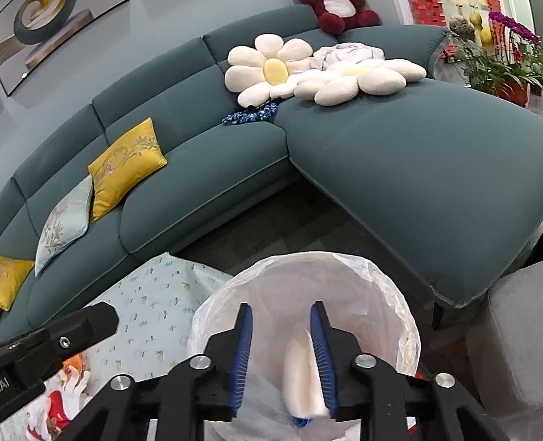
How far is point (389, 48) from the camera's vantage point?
41.25 inches

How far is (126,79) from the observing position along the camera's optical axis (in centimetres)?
115.9

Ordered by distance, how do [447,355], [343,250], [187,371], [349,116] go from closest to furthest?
1. [187,371]
2. [447,355]
3. [349,116]
4. [343,250]

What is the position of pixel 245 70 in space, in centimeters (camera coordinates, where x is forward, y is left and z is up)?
(119.8, 13.5, 76.4)

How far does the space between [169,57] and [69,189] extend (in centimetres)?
89.9

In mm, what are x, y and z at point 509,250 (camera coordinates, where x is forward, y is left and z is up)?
(340, -433, -41)

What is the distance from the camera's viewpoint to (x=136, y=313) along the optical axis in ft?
1.370

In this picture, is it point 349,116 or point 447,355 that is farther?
point 349,116

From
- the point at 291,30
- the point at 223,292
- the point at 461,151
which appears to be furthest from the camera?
the point at 291,30

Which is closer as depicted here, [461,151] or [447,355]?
[461,151]

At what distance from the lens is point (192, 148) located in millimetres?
1030

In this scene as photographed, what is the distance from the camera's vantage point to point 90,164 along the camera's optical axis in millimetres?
1187

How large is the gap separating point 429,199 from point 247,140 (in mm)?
673

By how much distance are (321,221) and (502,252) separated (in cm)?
76.6

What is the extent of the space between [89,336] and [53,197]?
1.589 m

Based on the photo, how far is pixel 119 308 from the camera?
44.9cm

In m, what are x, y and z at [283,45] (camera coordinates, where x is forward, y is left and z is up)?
(1.236, -0.056, 0.964)

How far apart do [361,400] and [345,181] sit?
0.591m

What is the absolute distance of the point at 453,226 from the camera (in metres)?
0.381

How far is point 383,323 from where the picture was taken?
0.960ft

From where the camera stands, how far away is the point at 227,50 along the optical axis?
4.117 feet

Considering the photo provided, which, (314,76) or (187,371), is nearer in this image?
(187,371)

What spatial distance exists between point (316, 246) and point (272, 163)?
0.345 m
